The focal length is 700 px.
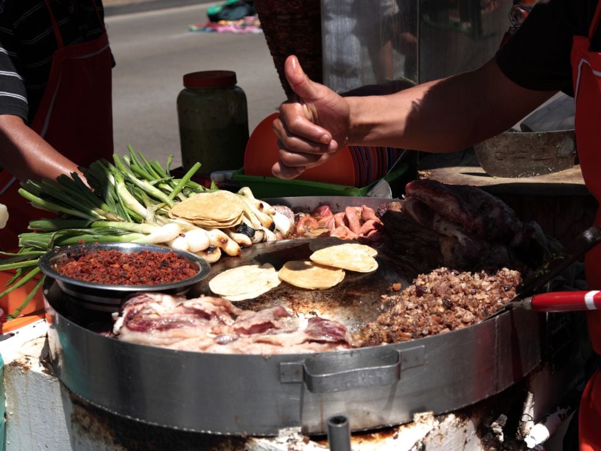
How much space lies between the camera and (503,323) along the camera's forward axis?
2.09 m

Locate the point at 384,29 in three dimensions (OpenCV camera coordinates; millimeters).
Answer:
(491, -1153, 4109)

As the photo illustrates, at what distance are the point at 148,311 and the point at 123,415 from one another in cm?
31

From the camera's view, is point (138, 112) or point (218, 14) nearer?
point (138, 112)

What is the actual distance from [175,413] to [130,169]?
1.74m

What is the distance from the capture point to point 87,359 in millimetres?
2100

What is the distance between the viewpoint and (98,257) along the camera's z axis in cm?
252

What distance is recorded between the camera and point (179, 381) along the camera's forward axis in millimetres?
1939

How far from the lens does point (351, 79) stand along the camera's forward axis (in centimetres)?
423

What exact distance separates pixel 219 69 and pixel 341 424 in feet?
38.1

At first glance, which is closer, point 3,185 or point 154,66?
point 3,185

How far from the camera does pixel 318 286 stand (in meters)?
2.51

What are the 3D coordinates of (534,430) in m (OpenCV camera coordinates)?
(0.79, 0.69, 2.37)

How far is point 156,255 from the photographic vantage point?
101 inches

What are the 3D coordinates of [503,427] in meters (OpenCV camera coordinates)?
(0.68, 0.67, 2.33)

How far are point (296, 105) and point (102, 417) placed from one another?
4.01 feet

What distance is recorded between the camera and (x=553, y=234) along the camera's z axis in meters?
3.76

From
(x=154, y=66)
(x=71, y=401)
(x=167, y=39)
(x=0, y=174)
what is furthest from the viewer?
(x=167, y=39)

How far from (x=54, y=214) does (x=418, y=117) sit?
2081 millimetres

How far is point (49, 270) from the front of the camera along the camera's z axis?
2.36m

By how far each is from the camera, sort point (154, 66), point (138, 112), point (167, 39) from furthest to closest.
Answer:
point (167, 39) → point (154, 66) → point (138, 112)

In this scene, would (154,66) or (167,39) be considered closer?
(154,66)

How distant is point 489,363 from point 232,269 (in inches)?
43.1
